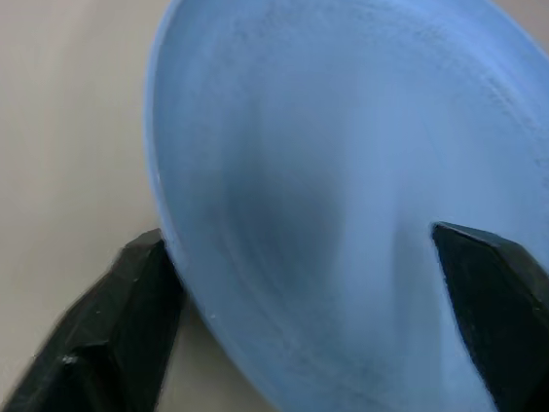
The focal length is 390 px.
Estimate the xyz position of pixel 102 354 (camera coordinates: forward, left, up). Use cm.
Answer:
(6.1, 2.8, -2.4)

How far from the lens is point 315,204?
12.2cm

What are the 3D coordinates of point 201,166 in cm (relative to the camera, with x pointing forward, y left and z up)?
(11.0, 2.0, 1.1)

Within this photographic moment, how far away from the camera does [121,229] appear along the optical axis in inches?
4.08

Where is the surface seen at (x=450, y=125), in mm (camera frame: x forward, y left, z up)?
(165, -76, 35)

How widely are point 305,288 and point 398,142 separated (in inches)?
2.81

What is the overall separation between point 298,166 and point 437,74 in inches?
3.59

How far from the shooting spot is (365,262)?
0.394ft

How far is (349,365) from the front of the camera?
105 mm

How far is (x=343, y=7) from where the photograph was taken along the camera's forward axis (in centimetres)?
15.4

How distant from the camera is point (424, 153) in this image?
0.15 metres

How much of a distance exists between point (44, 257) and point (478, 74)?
0.19m

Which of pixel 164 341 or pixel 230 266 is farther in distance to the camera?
pixel 230 266

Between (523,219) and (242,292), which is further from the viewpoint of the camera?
(523,219)

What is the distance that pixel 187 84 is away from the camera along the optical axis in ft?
0.38

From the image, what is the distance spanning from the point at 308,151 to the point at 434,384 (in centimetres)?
8.1

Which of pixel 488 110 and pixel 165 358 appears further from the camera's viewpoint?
pixel 488 110

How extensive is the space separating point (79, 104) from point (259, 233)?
0.212 ft

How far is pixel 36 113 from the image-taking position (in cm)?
10.9

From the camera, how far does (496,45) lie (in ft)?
0.56

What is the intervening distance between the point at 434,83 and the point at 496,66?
1.37 inches

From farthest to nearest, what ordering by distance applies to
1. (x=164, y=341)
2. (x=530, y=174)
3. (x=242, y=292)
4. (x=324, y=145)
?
(x=530, y=174) > (x=324, y=145) > (x=242, y=292) > (x=164, y=341)

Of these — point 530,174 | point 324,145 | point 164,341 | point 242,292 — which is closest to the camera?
point 164,341
